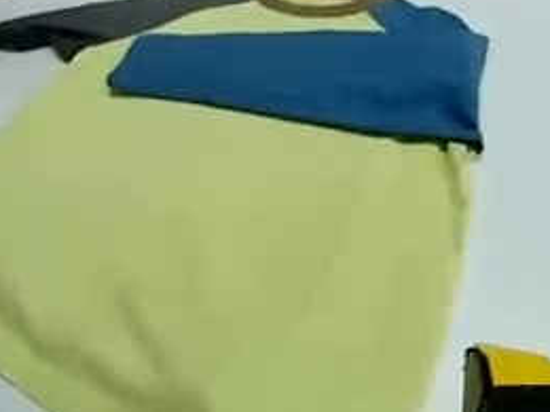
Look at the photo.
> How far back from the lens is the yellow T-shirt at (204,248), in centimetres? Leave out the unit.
24.0
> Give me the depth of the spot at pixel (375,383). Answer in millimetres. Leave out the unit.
189
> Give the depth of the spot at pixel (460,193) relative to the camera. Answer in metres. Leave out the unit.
0.247
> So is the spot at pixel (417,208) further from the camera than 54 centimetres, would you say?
no
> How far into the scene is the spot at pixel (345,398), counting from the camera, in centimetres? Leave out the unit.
18.5
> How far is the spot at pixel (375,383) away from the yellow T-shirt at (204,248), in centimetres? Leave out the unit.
11.5
